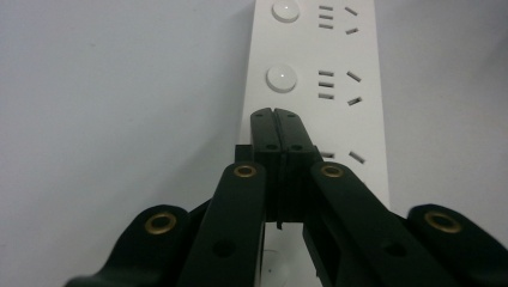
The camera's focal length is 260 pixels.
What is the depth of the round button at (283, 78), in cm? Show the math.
True size ≈ 1.5 cm
Endpoints: (266, 78), (296, 78)
Apparent size = 296 − 266 = 30 px
Distance = focal length × true size / apparent size = 260 × 1.5 / 30 = 13.0 cm
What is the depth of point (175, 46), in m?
0.162
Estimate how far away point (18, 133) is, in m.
0.136
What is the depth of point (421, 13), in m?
0.191
